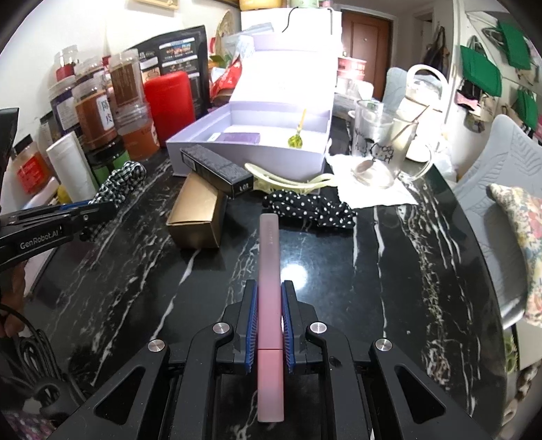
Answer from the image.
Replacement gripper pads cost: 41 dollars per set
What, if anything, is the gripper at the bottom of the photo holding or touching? The gripper appears to have the pink stick between its two black fingers.
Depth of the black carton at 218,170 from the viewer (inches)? 8.0
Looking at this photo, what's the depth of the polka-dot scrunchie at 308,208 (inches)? 8.4
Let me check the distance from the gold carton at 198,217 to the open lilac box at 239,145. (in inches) 4.4
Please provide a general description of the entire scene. The photo shows a dark, marble-patterned table in an indoor room, with a long pink stick, small cartons, a spotted fabric item and an open pale box on it. Jars and a red container stand towards the left, while clear vessels and a white paper or cloth lie towards the right. Grey chairs and a wooden door are visible beyond the table.
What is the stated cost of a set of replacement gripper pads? 41 dollars
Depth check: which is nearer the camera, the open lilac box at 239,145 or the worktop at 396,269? worktop
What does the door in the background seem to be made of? The door in the background seems to be made of wood.
